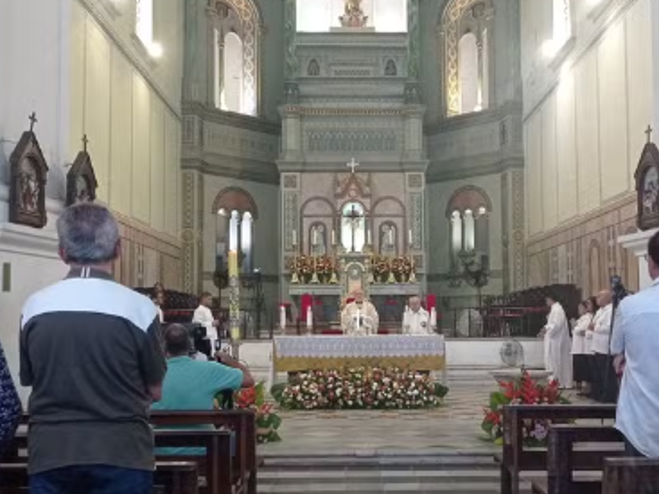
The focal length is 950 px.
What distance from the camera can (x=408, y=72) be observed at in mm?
26143

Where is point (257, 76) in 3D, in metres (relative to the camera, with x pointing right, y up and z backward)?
(-2.05, 4.88, -27.34)

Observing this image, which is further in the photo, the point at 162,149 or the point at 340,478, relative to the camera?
the point at 162,149

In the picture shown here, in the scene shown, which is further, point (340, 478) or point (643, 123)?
point (643, 123)

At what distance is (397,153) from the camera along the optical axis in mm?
25638

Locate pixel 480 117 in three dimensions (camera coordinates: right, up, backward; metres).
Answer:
(4.16, 3.56, -26.09)

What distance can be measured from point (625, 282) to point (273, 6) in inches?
627

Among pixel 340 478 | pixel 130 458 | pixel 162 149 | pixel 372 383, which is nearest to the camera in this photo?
pixel 130 458

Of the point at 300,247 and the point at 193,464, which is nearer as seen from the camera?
the point at 193,464

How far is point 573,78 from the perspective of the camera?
63.4 feet

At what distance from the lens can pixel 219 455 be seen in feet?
16.7

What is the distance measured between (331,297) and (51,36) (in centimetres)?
1185

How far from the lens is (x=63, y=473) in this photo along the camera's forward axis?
124 inches

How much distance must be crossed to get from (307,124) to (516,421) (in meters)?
20.1

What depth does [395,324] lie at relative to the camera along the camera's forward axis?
72.4 feet

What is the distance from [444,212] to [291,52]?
20.3 feet

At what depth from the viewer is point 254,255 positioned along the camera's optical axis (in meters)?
26.6

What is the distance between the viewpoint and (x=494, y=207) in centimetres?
2538

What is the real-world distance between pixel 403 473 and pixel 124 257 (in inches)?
418

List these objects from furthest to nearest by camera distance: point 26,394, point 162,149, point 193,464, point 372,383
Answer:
1. point 162,149
2. point 372,383
3. point 26,394
4. point 193,464

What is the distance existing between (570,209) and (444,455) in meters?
12.1

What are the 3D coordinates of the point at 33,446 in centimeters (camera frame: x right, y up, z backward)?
(-98, -66, -315)

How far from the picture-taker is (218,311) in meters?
21.1
